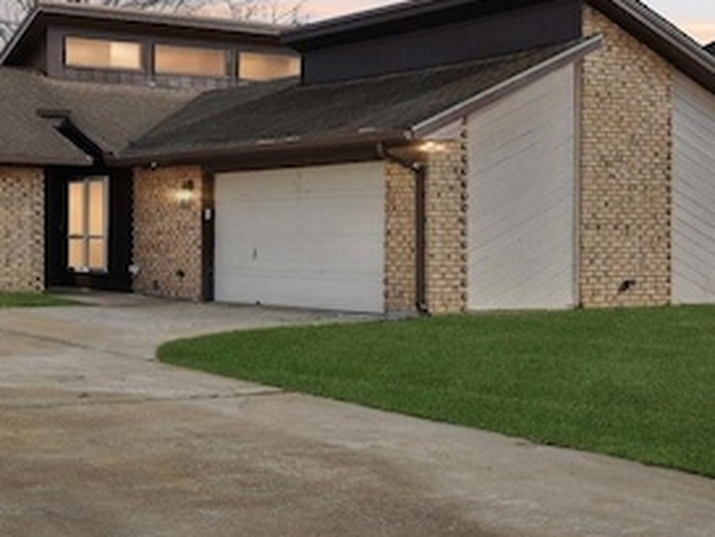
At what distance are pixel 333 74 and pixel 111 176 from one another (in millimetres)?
5288

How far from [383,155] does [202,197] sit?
568 cm

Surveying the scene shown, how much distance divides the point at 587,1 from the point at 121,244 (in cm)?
1113

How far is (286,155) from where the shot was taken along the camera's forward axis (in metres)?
22.8

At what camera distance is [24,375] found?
42.0ft

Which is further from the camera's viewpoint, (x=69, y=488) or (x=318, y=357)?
(x=318, y=357)

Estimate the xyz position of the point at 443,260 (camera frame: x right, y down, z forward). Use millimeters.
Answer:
(1304, -120, 20525)

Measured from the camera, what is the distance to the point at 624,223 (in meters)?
22.9

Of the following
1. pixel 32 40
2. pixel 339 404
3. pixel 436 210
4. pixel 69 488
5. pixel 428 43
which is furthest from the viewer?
pixel 32 40

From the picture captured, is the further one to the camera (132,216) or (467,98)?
(132,216)

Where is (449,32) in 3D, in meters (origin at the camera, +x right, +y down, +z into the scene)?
(1.63, -4.24, 24.15)

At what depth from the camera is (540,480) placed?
27.7 feet

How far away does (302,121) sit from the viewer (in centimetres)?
2339

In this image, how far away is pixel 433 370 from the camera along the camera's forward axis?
13679 millimetres

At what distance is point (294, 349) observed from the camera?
15.4 meters

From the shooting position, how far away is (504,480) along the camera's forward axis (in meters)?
8.39

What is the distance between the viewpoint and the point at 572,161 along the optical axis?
2210 cm

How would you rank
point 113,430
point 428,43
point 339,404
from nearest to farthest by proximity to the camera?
1. point 113,430
2. point 339,404
3. point 428,43

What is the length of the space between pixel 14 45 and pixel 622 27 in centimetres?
1642

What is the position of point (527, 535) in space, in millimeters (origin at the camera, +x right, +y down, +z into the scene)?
(871, 1379, 6972)

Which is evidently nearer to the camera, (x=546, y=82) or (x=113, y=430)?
(x=113, y=430)

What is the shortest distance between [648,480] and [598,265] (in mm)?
14183

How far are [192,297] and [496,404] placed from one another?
578 inches
